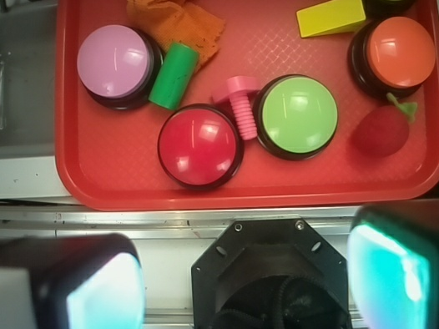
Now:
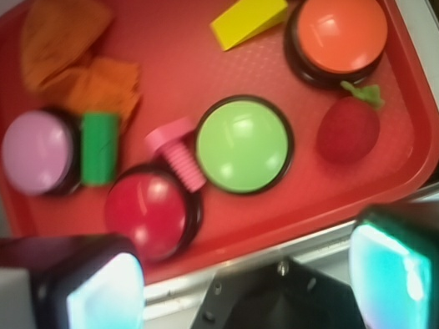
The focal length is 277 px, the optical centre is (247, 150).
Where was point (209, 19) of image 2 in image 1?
[297, 8]
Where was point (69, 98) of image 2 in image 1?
[158, 27]
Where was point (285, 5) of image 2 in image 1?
[364, 18]
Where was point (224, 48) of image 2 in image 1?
[301, 34]
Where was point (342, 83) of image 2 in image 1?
[388, 94]
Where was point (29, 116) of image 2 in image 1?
[119, 28]
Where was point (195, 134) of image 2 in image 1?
[261, 94]
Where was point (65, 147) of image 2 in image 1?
[143, 67]
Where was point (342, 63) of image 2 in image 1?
[392, 78]
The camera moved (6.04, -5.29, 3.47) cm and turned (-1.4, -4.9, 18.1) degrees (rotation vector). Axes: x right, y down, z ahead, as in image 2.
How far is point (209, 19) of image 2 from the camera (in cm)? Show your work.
Match in image 1: (297, 8)
Lens distortion: small
With the camera's turn undone = (297, 8) rotated by (1.4, 4.9, -18.1) degrees = (273, -15)
Disparity in x = 273 - 209 = 64 px
Pixels from centre = 273 - 247 = 26 px
Depth = (focal length * move right - pixels from centre * move ahead) / disparity = (277 * 6.04 - 26 * 3.47) / 64 = (1673.08 - 90.22) / 64 = 1582.86 / 64 = 24.7 cm
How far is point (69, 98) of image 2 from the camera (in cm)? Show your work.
Match in image 1: (158, 27)
Lens distortion: too large to triangulate
Depth by eye: about 24.5 cm
